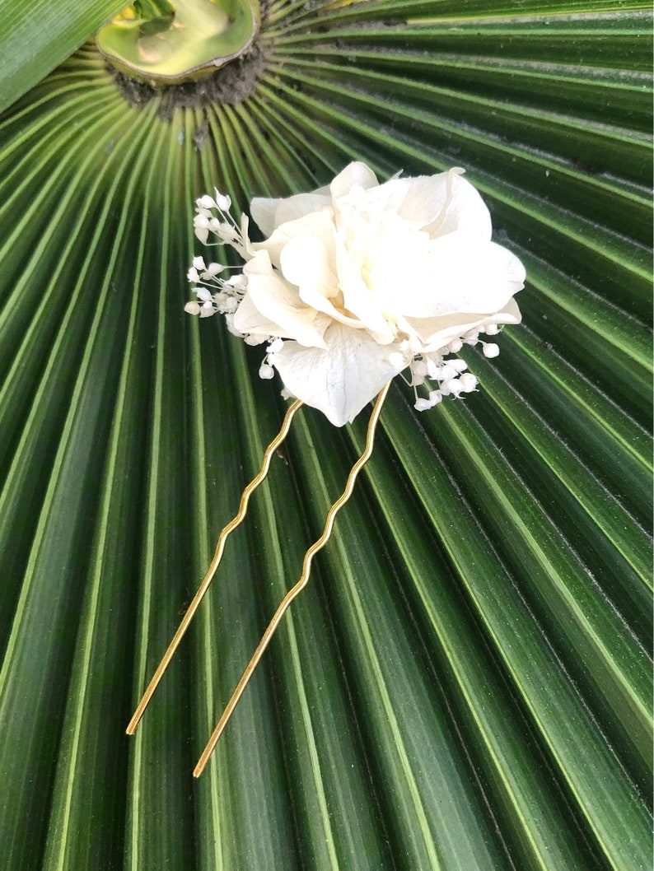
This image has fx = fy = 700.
The width across the u-shaped hair pin located at x=350, y=314 works out to 4.3 centimetres.
The white hydrangea petal located at x=338, y=372 is roughly 1.7 centimetres across.
The object referred to as the u-shaped hair pin located at x=350, y=314 is roughly 8.7 centimetres long.
Seen from the camera, the white hydrangea petal located at x=338, y=372 lies at a depth of 9.5 centimetres.
